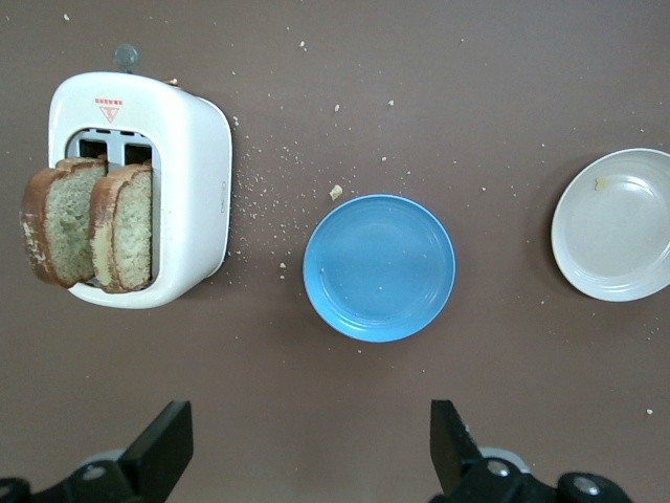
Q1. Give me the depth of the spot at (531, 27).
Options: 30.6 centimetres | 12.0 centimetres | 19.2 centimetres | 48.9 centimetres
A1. 48.9 centimetres

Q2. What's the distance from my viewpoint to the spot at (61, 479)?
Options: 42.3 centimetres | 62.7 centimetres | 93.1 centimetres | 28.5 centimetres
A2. 62.7 centimetres

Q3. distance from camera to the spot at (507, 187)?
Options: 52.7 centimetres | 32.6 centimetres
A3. 52.7 centimetres

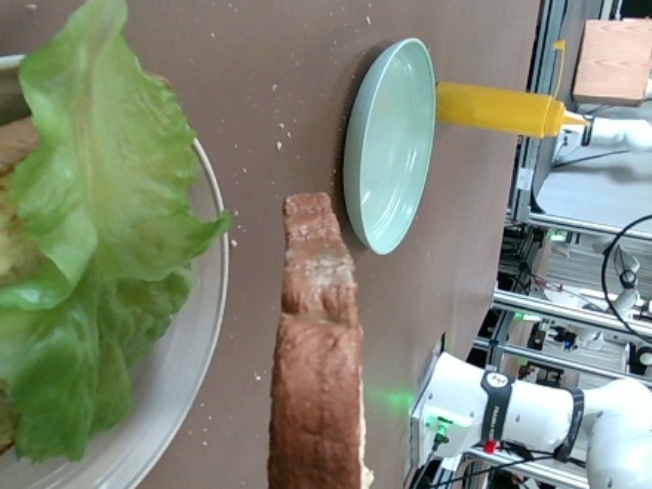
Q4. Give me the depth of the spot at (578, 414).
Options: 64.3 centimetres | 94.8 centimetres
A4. 94.8 centimetres

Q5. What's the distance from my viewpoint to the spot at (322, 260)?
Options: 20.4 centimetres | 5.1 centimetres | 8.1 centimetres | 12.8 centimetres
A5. 12.8 centimetres

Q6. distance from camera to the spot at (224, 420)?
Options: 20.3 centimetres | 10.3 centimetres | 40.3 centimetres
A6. 40.3 centimetres

